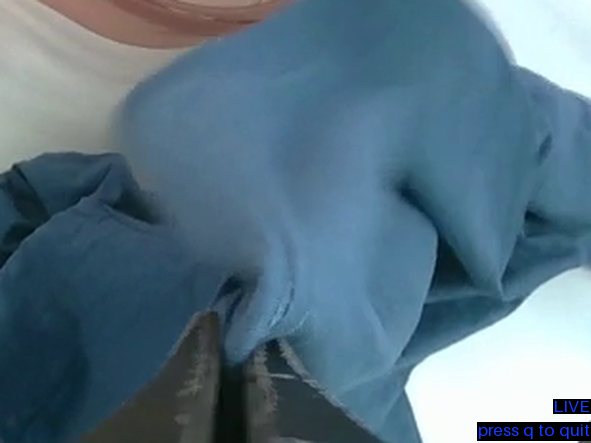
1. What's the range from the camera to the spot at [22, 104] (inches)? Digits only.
14.5
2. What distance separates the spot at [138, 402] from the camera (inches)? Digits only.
3.7
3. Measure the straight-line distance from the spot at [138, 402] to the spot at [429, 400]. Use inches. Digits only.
13.4
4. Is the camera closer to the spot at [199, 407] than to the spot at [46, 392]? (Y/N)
Y
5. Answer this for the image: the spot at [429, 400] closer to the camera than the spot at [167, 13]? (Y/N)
N
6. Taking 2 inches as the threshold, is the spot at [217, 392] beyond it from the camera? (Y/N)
Y
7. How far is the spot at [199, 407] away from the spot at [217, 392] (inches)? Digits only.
0.3
